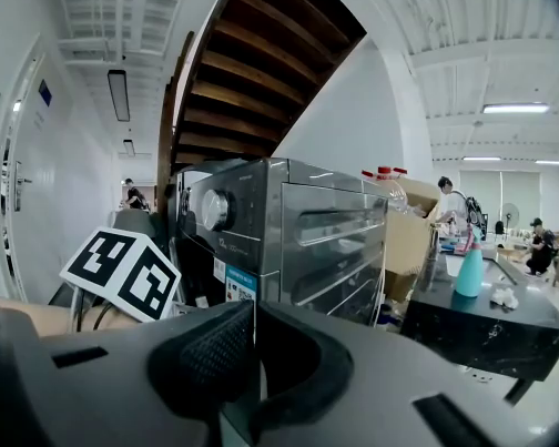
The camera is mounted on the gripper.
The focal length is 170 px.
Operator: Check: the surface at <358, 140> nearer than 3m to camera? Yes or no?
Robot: Yes
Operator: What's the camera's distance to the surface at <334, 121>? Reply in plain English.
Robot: From where the picture was taken, the surface at <334, 121> is about 1.53m away.
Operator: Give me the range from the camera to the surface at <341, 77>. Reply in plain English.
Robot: Relative to the camera, the surface at <341, 77> sits at a depth of 1.38m.
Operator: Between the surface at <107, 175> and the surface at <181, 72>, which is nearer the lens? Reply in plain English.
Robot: In the comparison between the surface at <181, 72> and the surface at <107, 175>, the closer to the camera is the surface at <181, 72>.
